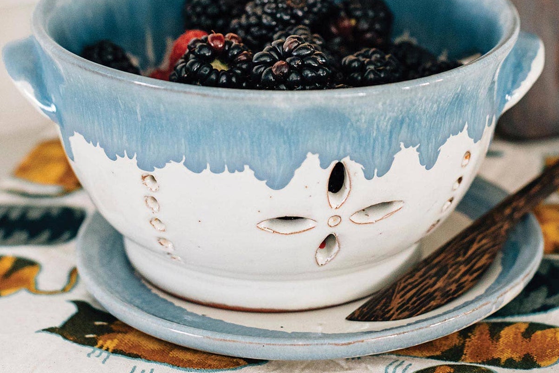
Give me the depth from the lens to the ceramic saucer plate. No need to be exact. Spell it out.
eighteen inches
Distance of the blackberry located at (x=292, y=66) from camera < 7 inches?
no
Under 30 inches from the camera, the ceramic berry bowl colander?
yes
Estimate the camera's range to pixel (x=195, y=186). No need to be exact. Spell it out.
seventeen inches
